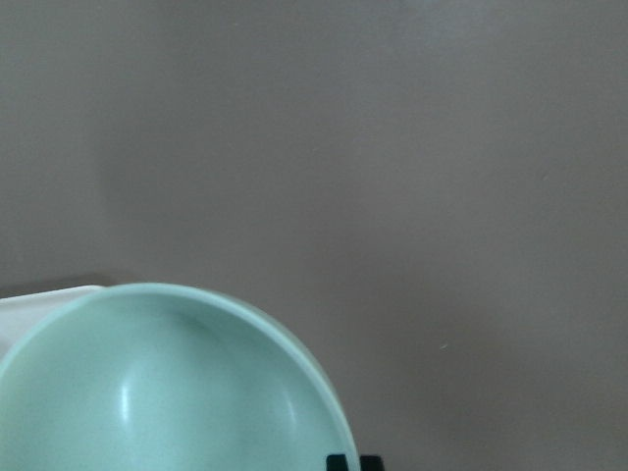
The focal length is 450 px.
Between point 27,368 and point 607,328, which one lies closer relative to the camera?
point 27,368

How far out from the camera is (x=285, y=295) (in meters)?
0.348

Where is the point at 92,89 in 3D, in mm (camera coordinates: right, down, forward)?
(-175, -113, 356)

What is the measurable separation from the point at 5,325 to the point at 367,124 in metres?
0.350

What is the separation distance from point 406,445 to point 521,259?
16.3 centimetres

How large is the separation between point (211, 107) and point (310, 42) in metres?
0.087

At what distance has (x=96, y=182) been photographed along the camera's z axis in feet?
1.194

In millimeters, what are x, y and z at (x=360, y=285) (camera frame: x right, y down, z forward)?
(34, 38, 337)

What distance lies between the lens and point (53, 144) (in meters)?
0.367

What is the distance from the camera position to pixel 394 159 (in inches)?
12.70

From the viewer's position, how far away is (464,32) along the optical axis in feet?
1.004

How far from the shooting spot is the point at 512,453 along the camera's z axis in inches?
13.02

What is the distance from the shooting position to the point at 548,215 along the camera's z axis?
30.9 cm

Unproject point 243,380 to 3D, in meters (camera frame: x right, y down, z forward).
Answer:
(-0.033, 0.068, 0.210)

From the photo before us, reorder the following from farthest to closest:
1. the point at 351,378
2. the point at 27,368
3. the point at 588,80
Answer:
the point at 351,378 > the point at 588,80 > the point at 27,368

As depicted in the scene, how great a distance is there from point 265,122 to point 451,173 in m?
0.140

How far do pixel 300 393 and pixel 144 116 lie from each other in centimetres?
25.2

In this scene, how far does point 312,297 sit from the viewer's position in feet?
1.129

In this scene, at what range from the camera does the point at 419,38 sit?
311 millimetres

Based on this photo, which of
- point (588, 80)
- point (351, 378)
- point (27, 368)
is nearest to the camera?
point (27, 368)

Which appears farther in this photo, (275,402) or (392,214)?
(392,214)

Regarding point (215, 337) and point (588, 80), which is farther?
point (588, 80)

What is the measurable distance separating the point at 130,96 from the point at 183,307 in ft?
0.716
